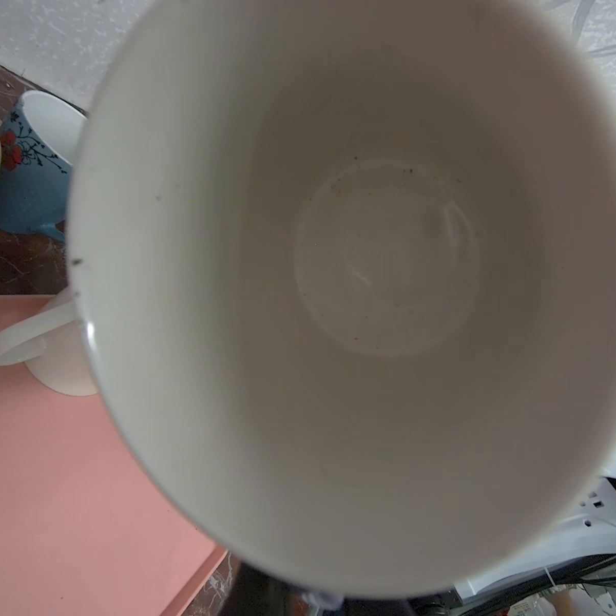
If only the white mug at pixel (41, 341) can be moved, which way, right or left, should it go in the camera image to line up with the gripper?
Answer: right
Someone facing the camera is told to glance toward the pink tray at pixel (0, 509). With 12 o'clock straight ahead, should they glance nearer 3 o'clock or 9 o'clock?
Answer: 3 o'clock
